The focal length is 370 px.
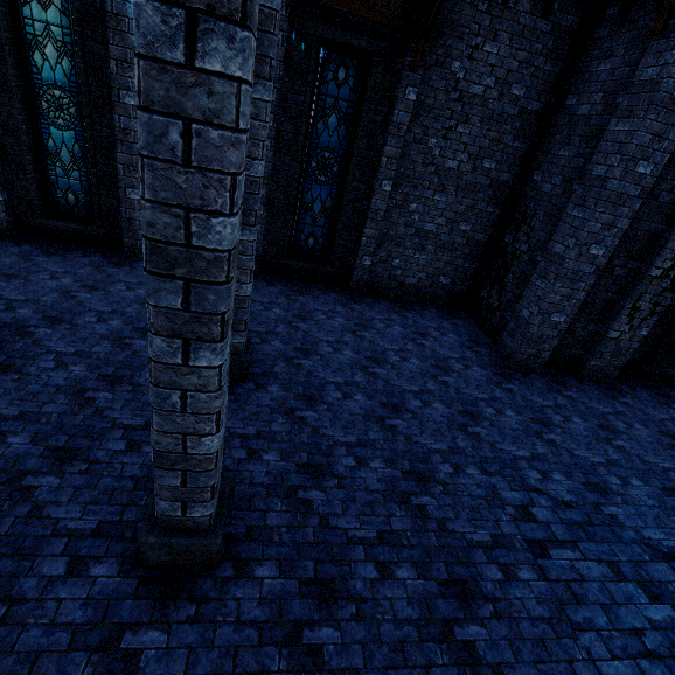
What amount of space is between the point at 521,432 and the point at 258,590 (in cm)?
521

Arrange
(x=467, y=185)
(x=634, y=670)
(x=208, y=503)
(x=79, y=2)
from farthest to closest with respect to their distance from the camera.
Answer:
(x=467, y=185) > (x=79, y=2) > (x=634, y=670) > (x=208, y=503)

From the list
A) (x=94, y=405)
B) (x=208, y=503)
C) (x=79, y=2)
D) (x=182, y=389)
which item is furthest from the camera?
(x=79, y=2)

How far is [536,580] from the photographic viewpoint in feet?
13.9

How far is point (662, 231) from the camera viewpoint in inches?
307

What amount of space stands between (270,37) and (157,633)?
587 cm

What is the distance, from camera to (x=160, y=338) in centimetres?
236

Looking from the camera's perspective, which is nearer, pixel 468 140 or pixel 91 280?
pixel 91 280

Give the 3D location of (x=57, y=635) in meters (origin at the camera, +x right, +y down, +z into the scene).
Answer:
(-2.26, 2.41, 2.87)

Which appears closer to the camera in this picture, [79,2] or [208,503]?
[208,503]

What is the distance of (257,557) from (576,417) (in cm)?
682

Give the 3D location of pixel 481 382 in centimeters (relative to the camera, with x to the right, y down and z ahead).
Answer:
(305, 97, 796)

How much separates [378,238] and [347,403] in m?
5.52

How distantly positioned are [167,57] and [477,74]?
363 inches

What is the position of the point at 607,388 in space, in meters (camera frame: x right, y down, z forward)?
(6.45, 1.23, 9.05)

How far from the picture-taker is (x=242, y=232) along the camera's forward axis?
5062 millimetres

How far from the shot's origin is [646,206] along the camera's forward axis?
7491 millimetres

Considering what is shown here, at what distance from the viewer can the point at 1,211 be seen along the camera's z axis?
8.76 metres

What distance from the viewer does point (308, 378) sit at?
6699 millimetres

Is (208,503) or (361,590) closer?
(208,503)

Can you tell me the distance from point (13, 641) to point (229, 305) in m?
3.20

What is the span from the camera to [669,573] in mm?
4761

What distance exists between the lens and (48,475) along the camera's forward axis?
402cm
